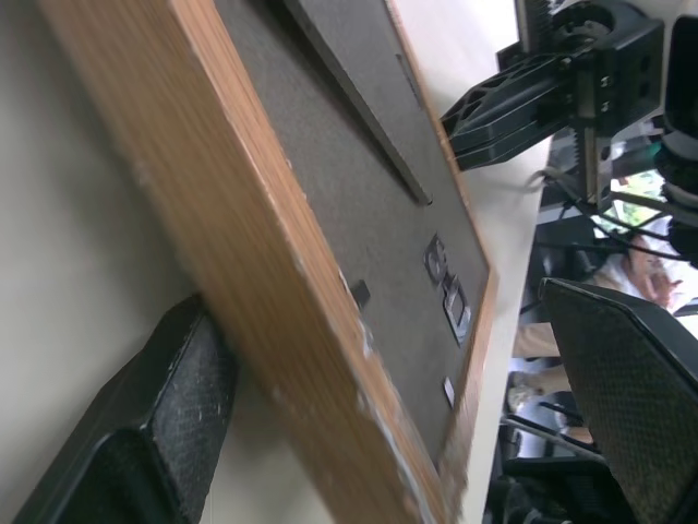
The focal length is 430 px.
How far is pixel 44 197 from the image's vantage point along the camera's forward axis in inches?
2.97

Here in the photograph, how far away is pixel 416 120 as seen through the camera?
0.504 ft

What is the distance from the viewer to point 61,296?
0.251 ft

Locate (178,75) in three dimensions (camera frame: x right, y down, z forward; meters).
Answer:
(-0.025, -0.027, 0.062)

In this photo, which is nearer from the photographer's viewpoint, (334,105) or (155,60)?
(155,60)

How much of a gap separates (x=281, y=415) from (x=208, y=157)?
1.79 inches

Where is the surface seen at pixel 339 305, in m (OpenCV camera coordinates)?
(-0.002, 0.007, 0.070)

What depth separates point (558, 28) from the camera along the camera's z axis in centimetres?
17.8

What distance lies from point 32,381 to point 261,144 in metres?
0.056

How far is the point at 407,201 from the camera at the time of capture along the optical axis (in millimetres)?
132

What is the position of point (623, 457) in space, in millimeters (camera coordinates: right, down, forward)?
(45, 32, 70)

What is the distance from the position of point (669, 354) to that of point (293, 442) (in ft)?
0.203

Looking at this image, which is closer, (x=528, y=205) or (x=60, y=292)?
(x=60, y=292)

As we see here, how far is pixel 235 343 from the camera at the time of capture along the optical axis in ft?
0.245

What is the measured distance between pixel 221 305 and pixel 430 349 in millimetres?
69

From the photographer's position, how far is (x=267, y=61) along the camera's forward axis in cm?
8.8

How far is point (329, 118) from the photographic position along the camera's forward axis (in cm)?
10.3

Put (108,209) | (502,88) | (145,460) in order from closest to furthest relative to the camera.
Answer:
(145,460) → (108,209) → (502,88)

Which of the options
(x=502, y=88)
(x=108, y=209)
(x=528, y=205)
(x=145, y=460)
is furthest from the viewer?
(x=528, y=205)

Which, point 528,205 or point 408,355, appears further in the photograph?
point 528,205

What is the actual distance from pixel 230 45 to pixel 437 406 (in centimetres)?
9.9

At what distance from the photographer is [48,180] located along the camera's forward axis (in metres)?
0.076

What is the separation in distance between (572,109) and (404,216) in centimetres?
10.3
